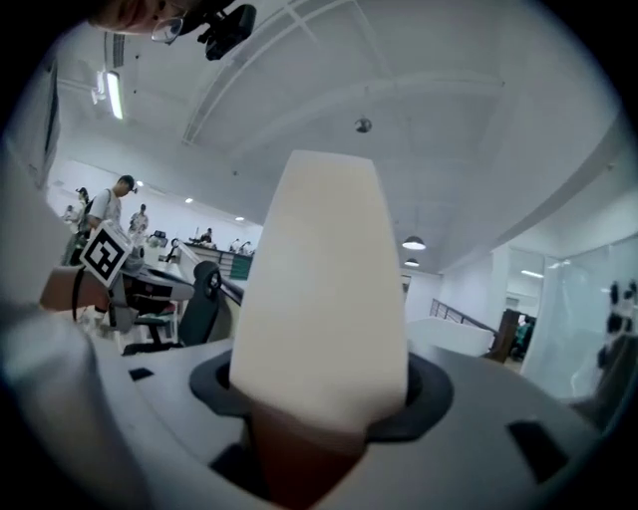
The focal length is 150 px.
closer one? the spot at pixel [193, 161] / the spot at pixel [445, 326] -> It looks like the spot at pixel [445, 326] is nearer.
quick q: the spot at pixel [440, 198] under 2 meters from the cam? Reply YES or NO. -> NO
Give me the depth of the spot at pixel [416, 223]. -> Roughly 4.2 meters.
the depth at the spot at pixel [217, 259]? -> Maybe 3.9 meters.
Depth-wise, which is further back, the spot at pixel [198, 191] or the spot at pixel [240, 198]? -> The more distant is the spot at pixel [240, 198].
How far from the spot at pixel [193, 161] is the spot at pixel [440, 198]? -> About 6.1 meters, straight-line.
